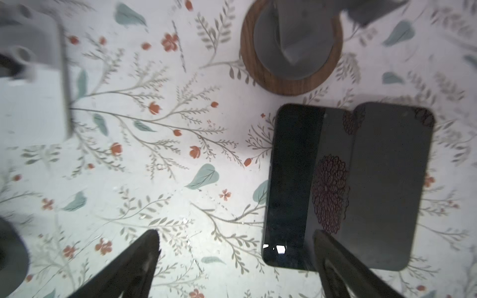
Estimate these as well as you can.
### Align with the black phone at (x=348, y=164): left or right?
Right, that's it.

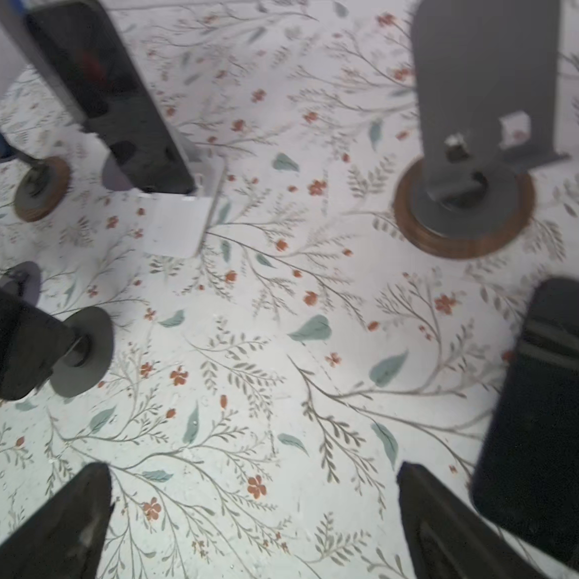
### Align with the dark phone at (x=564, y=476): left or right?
Right, that's it.

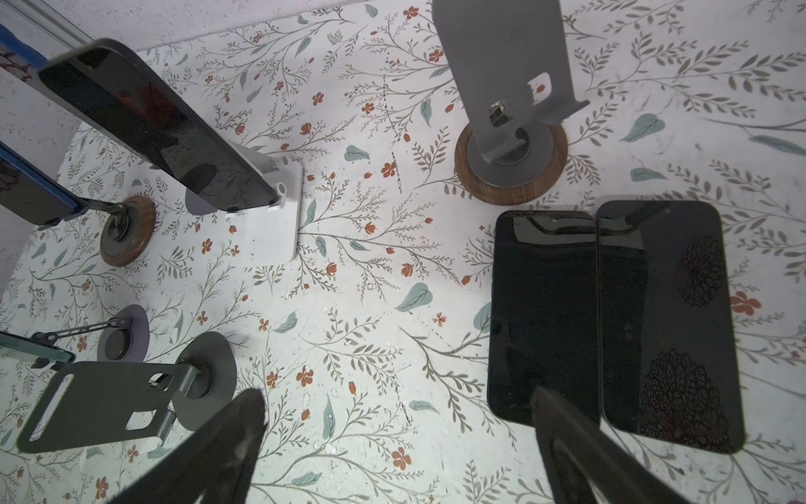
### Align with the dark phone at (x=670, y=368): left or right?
Right, that's it.

